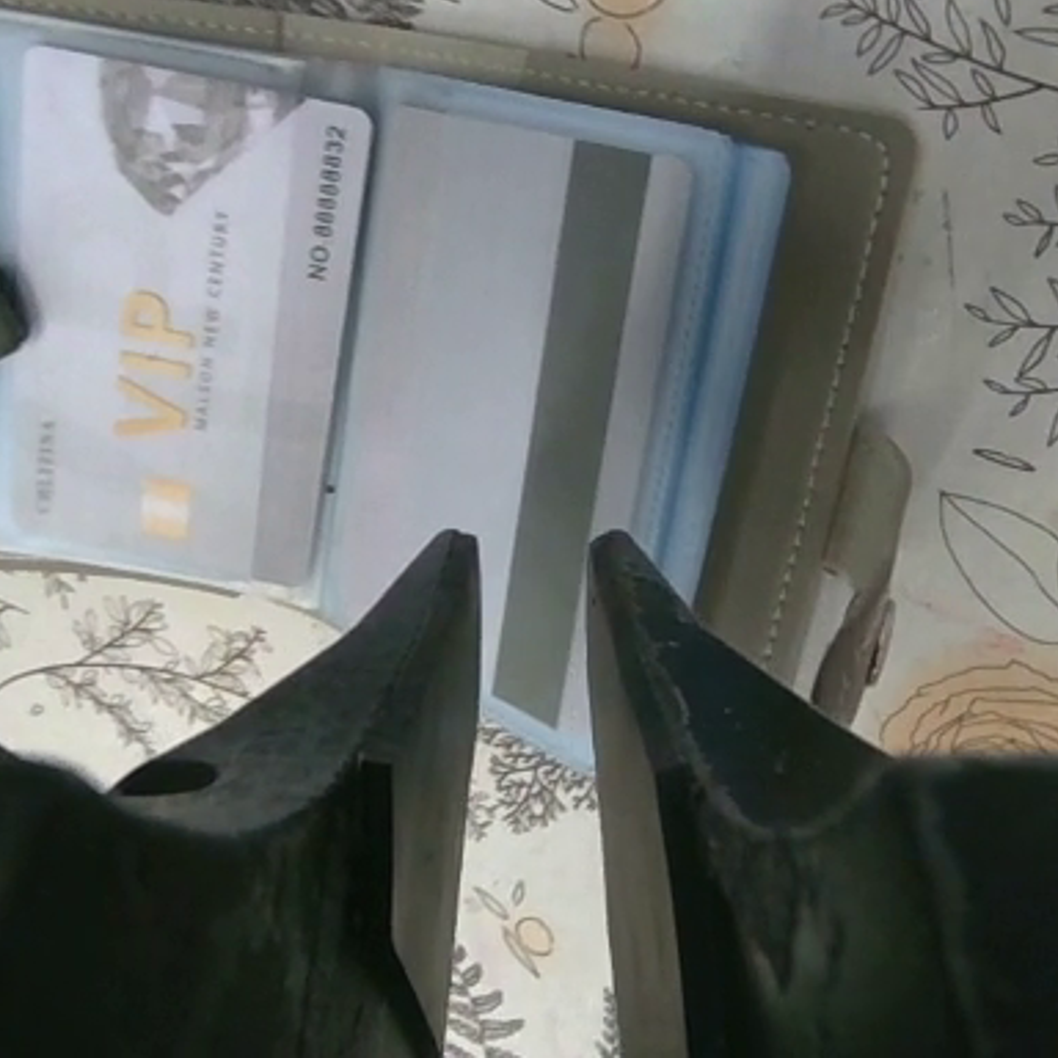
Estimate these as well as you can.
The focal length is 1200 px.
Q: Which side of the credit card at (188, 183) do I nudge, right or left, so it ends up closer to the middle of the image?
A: left
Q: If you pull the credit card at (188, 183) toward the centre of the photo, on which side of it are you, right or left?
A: right
